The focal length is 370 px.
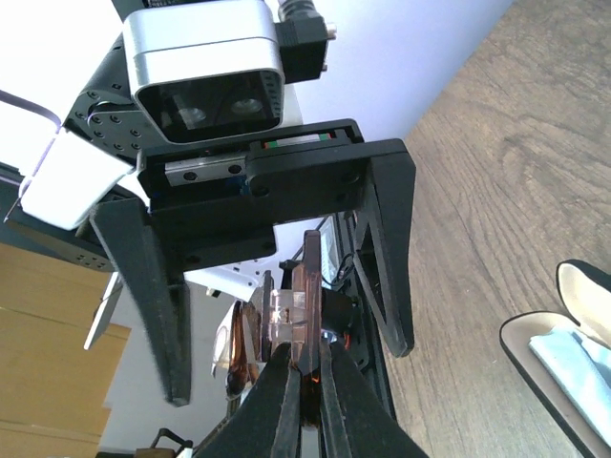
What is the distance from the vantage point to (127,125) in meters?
0.236

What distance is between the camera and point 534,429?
29.8 cm

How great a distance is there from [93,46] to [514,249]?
65.1cm

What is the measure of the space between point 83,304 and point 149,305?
154.28 inches

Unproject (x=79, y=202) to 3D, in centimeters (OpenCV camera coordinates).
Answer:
(-21.8, -2.6, 36.0)

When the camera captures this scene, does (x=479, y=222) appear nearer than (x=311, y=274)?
No

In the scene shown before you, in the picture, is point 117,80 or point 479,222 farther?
point 479,222

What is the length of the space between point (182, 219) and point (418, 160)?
1.669 feet

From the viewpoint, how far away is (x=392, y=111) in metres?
0.700

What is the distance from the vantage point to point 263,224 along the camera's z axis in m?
0.184

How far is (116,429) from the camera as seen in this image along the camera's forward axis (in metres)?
3.262

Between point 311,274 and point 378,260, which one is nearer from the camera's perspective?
point 311,274

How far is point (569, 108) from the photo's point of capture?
1.251 ft

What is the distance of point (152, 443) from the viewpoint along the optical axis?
333.2cm

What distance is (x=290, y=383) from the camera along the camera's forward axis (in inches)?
2.84

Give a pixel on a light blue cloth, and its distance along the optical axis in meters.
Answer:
(582,367), 0.261 meters

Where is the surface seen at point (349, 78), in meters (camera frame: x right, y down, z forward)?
(0.082, -0.266, 0.658)

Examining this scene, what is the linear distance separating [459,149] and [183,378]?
493mm
